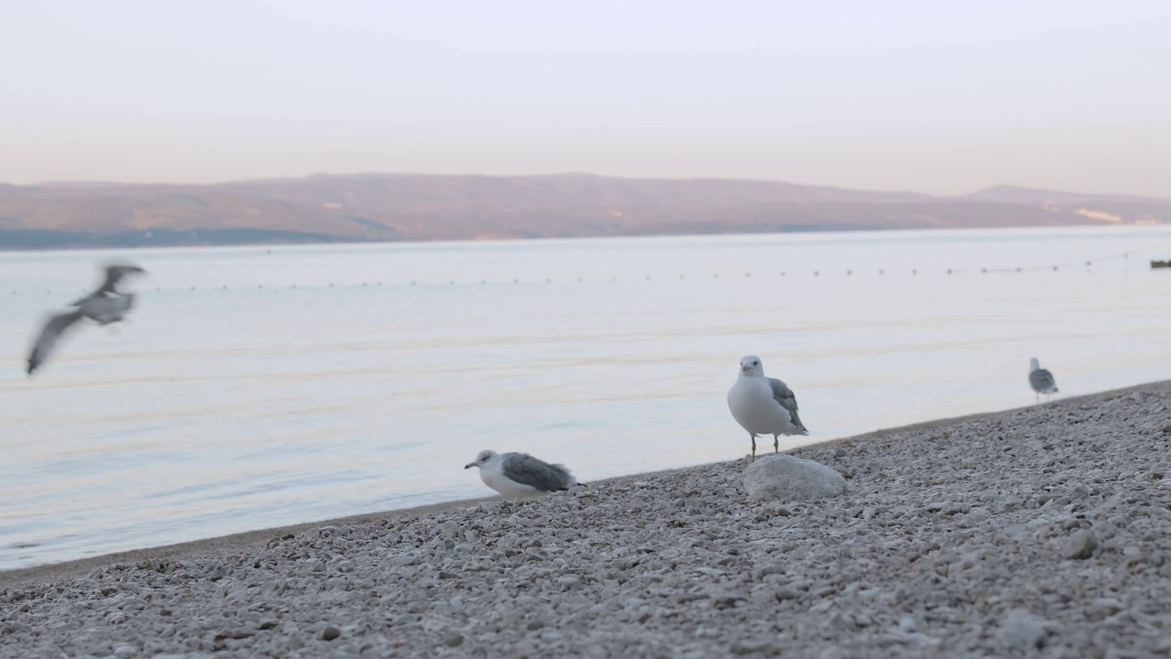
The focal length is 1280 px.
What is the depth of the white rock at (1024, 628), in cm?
500.8
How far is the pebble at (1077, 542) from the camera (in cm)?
621.5
